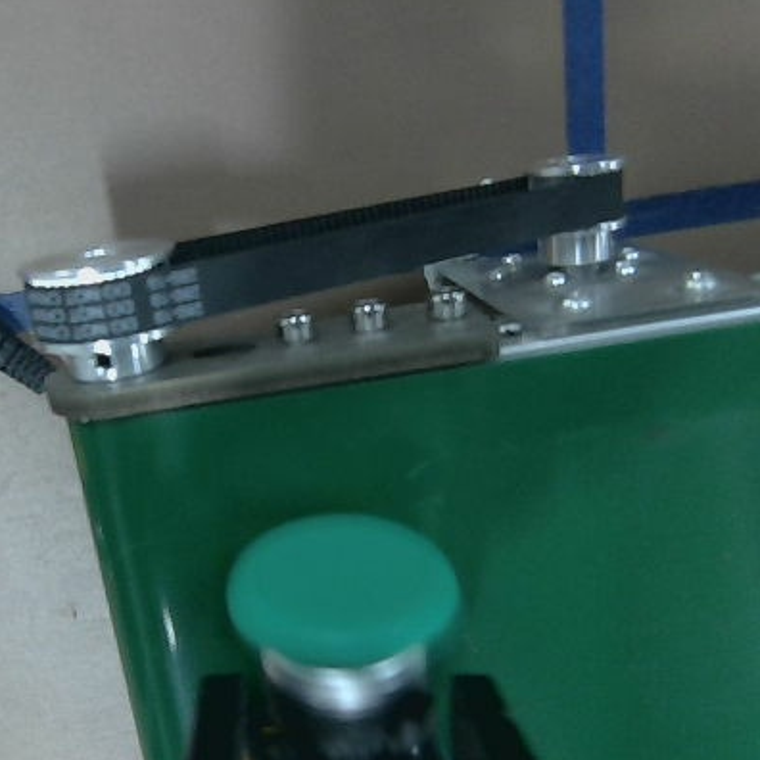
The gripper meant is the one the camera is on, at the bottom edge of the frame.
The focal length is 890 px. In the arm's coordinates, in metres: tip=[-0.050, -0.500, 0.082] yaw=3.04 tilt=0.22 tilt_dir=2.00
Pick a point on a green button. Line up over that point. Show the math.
Green button: pixel (332, 590)
Where the gripper would land: (344, 729)
Error right in the image ≈ -0.002 m
Error up in the image ≈ 0.027 m
Image right, in the arm's axes = (cos(yaw), sin(yaw)) = (cos(3.04), sin(3.04)) = (-0.995, 0.101)
Image up, in the arm's axes = (-sin(yaw), cos(yaw)) = (-0.101, -0.995)
Move = error right * image right + error up * image up = -0.002 * (-0.995, 0.101) + 0.027 * (-0.101, -0.995) = (-0.001, -0.027) m
Goal = tip + move = (-0.050, -0.500) + (-0.001, -0.027) = (-0.051, -0.527) m
Distance to move = sqrt((-0.001)^2 + (-0.027)^2) = 0.027 m
Lined up before moving (within 0.02 m)? 0.027 >= 0.02, so no
